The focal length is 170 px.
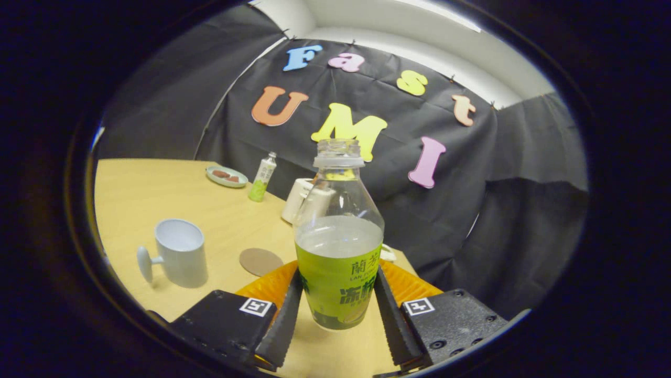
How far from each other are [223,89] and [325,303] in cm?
140.5

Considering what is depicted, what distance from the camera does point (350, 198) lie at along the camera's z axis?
0.331ft

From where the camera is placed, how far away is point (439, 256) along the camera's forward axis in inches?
28.79

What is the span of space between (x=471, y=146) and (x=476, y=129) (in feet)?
0.512

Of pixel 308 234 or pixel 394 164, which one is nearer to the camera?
pixel 308 234

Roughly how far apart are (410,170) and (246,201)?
0.764 meters

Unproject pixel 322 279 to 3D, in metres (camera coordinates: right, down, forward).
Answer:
(-0.012, 0.064, 0.096)

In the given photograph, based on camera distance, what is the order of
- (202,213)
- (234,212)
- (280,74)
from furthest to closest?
1. (280,74)
2. (234,212)
3. (202,213)

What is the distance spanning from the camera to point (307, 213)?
10.2 cm

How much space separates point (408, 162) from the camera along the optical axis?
78.5 cm

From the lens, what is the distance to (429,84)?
774 mm

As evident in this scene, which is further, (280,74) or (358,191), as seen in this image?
(280,74)

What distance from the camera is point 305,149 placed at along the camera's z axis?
0.827m

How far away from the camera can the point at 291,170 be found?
0.832 metres

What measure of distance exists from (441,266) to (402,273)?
895mm

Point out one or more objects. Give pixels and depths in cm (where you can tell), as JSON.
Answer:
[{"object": "round brown coaster", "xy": [260, 261], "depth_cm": 30.0}, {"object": "clear uncapped bottle", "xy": [338, 252]}, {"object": "small green-labelled bottle", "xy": [262, 177], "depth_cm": 60.3}, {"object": "empty pale mug", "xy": [181, 253]}, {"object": "small plate", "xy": [226, 176], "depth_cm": 68.1}, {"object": "wooden table", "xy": [141, 194]}]

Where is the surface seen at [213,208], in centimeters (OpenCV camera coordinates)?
(-38.1, 5.6, 40.0)

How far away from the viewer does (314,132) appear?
0.824 m
